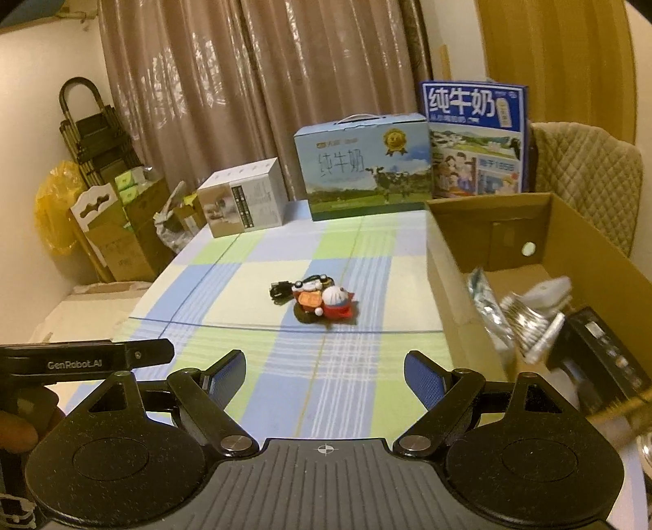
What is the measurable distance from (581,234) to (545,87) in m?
0.466

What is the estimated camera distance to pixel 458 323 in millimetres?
275

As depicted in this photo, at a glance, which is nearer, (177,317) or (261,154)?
(177,317)

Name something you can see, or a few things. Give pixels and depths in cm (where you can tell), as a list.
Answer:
- toy [324, 304]: 40.0 cm
- box [448, 281]

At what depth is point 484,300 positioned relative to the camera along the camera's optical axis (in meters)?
0.300

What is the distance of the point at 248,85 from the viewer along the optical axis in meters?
1.258

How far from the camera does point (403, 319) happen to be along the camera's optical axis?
0.397 meters

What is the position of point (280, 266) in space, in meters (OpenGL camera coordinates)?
(-0.081, 0.031, -0.556)

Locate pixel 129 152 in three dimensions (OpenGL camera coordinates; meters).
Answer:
(-1.302, 0.867, -1.596)

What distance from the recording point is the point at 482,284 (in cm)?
31.1

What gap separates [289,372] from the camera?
362 millimetres

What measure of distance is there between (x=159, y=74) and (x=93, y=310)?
1337 mm

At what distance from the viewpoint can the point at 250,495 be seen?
0.042 metres

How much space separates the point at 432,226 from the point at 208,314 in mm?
371

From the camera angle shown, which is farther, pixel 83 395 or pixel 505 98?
pixel 505 98

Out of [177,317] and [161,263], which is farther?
[161,263]

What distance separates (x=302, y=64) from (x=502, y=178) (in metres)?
1.168

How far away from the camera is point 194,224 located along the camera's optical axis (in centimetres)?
114.8
